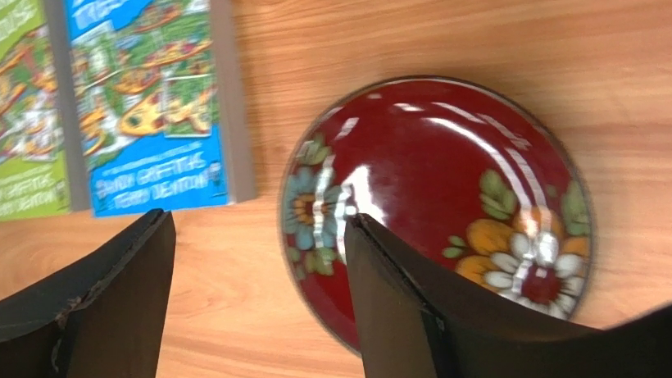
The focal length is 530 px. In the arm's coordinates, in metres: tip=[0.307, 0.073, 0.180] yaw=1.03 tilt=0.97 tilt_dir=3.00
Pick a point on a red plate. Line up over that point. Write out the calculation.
Red plate: at (426, 153)
Where the gripper would land: (402, 183)
Error right in the picture ~ 0.014 m
Error up in the picture ~ 0.016 m
Picture right, in the arm's axes = (cos(yaw), sin(yaw)) = (cos(1.03), sin(1.03)) = (0.515, 0.857)
Picture up, in the arm's axes = (-sin(yaw), cos(yaw)) = (-0.857, 0.515)
Move = error right * picture right + error up * picture up = 0.014 * (0.515, 0.857) + 0.016 * (-0.857, 0.515) = (-0.007, 0.020) m
Target = tip + move = (0.307, 0.073) + (-0.007, 0.020) = (0.300, 0.093) m
Length of the move = sqrt((-0.007)**2 + 0.020**2) = 0.021 m
Lined up before moving (within 0.02 m)? 0.021 >= 0.02, so no
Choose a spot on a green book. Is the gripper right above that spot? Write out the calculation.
Green book: at (15, 78)
Where the gripper would land: (402, 183)
Error right in the picture ~ -0.303 m
Error up in the picture ~ 0.078 m
Picture right, in the arm's axes = (cos(yaw), sin(yaw)) = (cos(1.03), sin(1.03)) = (0.515, 0.857)
Picture up, in the arm's axes = (-sin(yaw), cos(yaw)) = (-0.857, 0.515)
Move = error right * picture right + error up * picture up = -0.303 * (0.515, 0.857) + 0.078 * (-0.857, 0.515) = (-0.223, -0.220) m
Target = tip + move = (0.307, 0.073) + (-0.223, -0.220) = (0.084, -0.147) m
Length of the move = sqrt((-0.223)**2 + (-0.220)**2) = 0.313 m
Lined up (within 0.02 m)? 0.313 >= 0.02, so no
